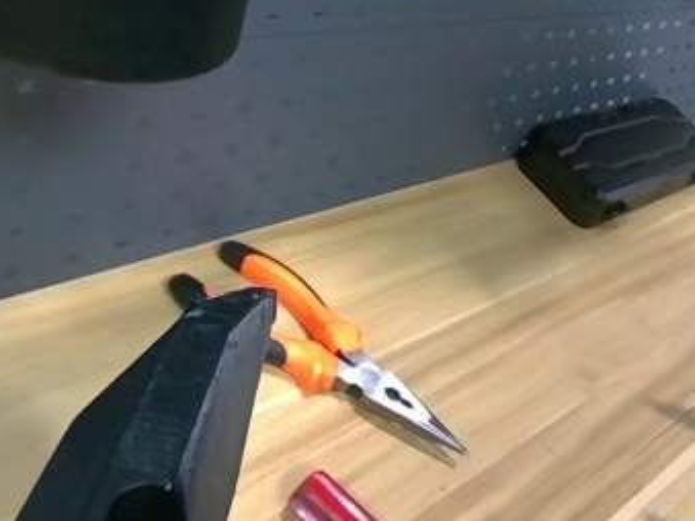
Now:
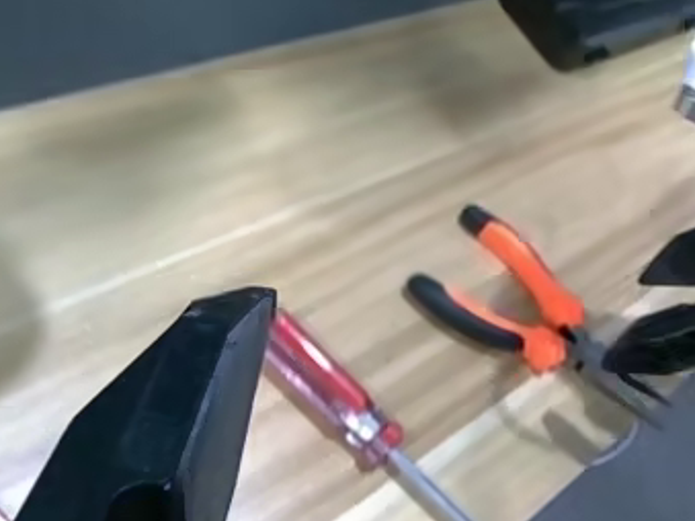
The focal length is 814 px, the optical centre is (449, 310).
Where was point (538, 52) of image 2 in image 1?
[558, 210]
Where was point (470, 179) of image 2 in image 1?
[504, 336]
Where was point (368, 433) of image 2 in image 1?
out of view
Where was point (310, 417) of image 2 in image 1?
out of view
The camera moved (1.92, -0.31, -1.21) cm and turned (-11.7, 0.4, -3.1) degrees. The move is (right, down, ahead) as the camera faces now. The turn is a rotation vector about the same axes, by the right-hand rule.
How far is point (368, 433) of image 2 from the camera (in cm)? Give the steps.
Same point in image 1: out of view, so can't triangulate
Depth by eye ≈ 35.7 cm
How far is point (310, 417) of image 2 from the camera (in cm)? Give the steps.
Same point in image 1: out of view, so can't triangulate
Depth by eye ≈ 35.8 cm
